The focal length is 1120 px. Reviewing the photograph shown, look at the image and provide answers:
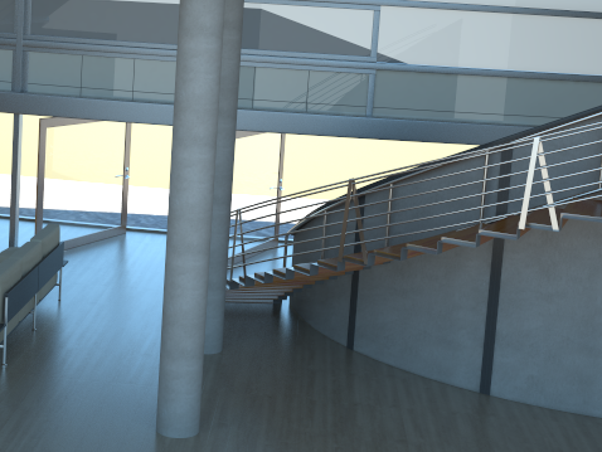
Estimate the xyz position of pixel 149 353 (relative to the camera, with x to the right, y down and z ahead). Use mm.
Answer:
(-1616, 1346, 11925)

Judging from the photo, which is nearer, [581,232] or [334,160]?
[581,232]

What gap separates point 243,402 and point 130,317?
9.32 feet

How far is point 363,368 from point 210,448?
111 inches

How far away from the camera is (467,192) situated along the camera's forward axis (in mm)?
11326

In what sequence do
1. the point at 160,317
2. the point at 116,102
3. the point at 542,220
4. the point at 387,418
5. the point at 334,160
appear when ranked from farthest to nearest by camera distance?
the point at 334,160, the point at 116,102, the point at 160,317, the point at 387,418, the point at 542,220

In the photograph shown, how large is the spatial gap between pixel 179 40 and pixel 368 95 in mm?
6658

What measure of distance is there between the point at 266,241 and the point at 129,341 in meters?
5.14

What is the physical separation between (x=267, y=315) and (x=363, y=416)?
10.7 feet

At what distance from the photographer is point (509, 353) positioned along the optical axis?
1136 centimetres

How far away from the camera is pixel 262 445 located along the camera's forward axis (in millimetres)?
9785

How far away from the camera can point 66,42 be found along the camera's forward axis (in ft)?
50.7

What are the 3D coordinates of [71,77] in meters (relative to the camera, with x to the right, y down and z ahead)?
(-3.25, -2.10, 15.54)

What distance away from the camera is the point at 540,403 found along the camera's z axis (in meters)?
11.3

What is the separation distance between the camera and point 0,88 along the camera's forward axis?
15677mm

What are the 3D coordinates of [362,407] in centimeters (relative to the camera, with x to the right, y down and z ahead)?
(57, 172, 1089)

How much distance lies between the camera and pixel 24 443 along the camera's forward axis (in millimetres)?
9362

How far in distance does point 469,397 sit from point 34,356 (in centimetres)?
442

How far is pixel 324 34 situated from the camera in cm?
1536

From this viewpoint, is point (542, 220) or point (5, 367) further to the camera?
point (5, 367)

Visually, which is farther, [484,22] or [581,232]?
[484,22]

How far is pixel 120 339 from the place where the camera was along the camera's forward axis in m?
12.3

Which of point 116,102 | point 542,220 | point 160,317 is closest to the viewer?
point 542,220
